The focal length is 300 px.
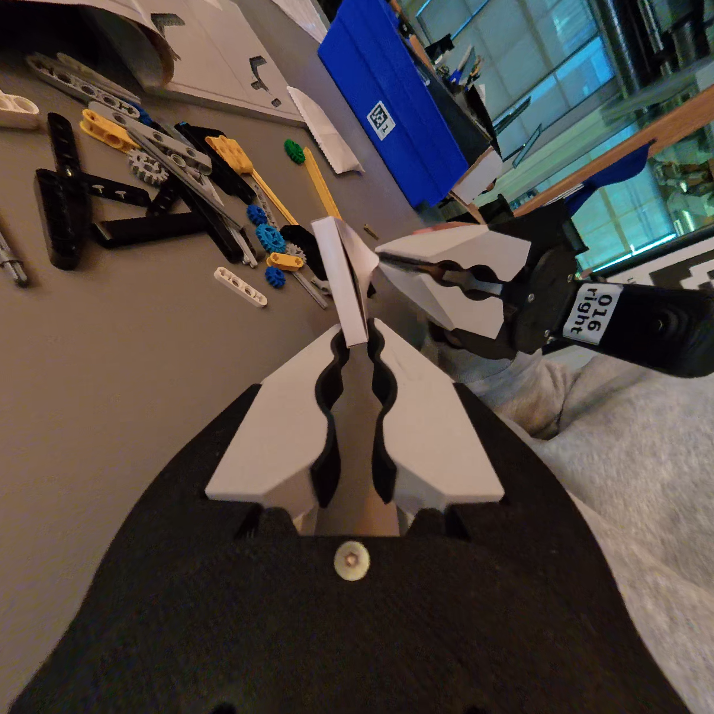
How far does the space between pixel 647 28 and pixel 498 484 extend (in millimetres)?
6302

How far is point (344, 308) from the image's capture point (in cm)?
11.4

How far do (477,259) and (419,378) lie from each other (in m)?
0.099

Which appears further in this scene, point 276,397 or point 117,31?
point 117,31

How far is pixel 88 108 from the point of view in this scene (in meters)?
0.141

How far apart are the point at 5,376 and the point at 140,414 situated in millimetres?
37

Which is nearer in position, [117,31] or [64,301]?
[64,301]

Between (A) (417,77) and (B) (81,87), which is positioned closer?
(B) (81,87)

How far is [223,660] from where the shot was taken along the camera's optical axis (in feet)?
0.132

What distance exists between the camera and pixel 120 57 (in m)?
0.171

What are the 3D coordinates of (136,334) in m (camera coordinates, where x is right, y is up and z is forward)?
(-0.091, 0.009, 0.123)

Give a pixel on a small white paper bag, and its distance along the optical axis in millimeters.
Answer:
(340, 278), 111 millimeters

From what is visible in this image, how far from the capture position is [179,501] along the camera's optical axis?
6.3 cm

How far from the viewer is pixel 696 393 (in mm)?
233

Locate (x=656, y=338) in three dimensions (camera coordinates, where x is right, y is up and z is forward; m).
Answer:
(0.163, 0.010, 0.163)

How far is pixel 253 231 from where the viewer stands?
200mm

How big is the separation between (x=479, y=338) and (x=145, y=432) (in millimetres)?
179

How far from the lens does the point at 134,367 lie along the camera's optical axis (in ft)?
0.389

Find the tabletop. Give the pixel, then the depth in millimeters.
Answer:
[154, 347], 127 millimeters
